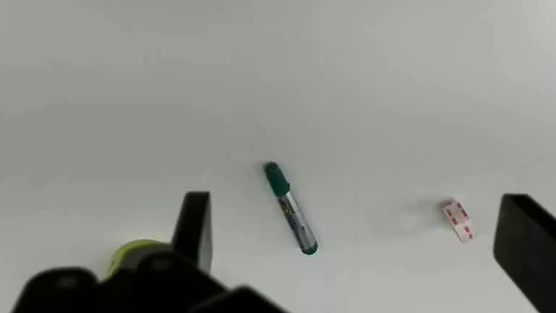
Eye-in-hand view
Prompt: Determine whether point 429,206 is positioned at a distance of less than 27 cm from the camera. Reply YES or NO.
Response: NO

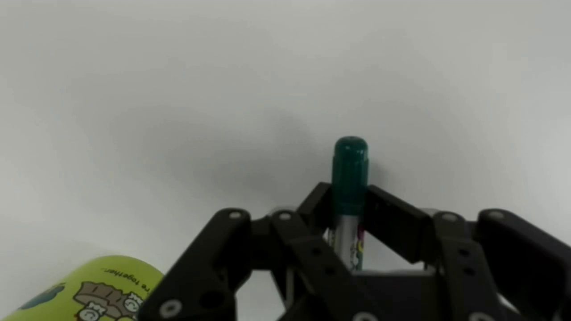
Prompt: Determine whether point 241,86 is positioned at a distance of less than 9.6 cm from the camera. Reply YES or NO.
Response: NO

